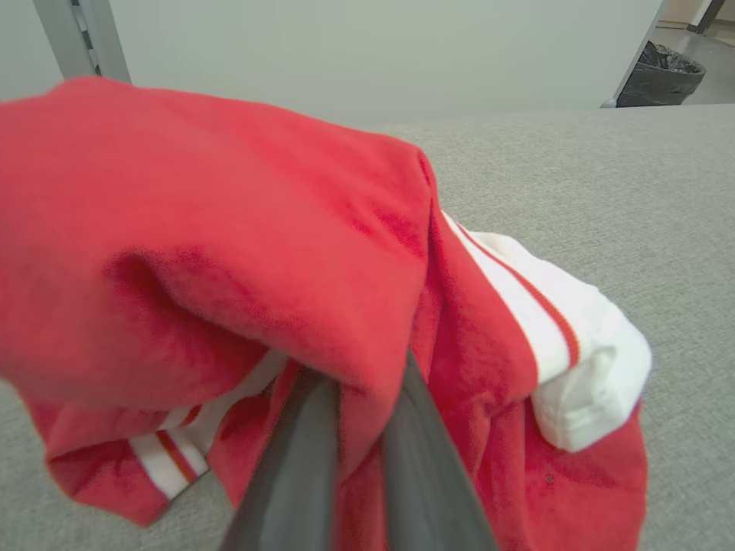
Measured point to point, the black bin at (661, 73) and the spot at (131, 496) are 122.6 cm apart.
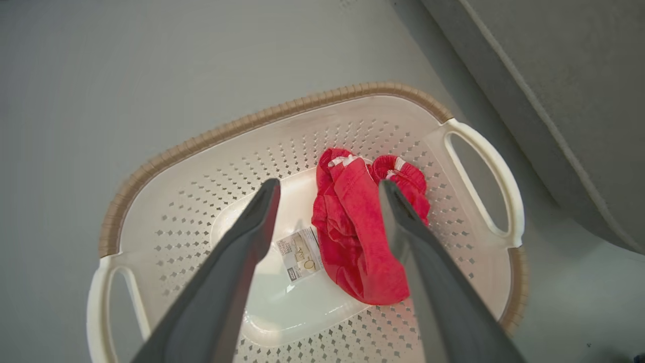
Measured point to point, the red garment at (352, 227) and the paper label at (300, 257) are 9.0 cm apart.
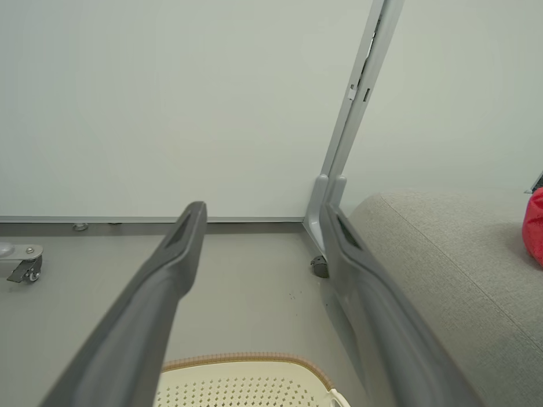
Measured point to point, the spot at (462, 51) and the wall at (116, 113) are 90.1 cm apart.
